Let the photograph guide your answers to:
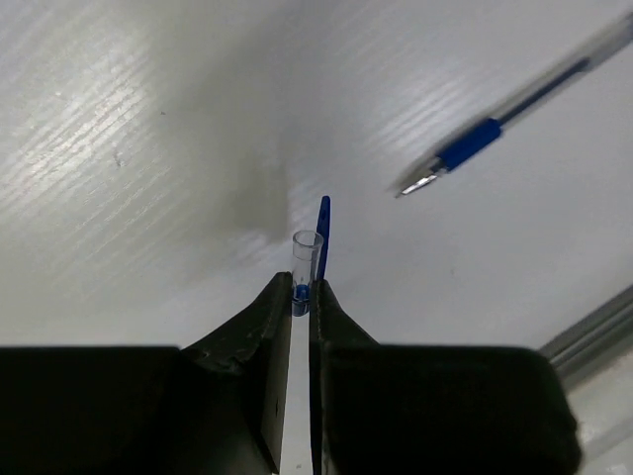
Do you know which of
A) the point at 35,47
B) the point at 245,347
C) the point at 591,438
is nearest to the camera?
the point at 245,347

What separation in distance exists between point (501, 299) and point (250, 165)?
0.171 metres

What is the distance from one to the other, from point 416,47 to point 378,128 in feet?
0.110

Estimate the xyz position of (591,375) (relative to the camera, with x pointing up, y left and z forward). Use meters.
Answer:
(-0.104, -0.212, 0.296)

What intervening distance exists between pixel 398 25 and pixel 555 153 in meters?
0.108

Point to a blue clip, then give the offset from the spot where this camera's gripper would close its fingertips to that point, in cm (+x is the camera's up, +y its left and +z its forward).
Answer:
(308, 255), offset (1.1, -0.3, -1.1)

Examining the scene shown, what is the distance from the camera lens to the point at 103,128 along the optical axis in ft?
0.442

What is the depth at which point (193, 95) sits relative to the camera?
0.452 feet

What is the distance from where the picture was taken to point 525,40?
162mm

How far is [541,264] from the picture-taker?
0.228 metres

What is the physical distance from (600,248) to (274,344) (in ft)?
0.785

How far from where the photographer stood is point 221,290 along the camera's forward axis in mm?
177

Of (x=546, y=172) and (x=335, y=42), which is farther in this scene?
(x=546, y=172)

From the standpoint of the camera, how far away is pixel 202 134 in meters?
0.144

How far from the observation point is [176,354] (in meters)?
0.036

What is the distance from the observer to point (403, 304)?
21.2 centimetres

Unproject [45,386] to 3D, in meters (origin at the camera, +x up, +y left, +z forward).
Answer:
(-0.012, 0.023, 0.032)

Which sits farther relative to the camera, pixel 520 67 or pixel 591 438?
pixel 591 438
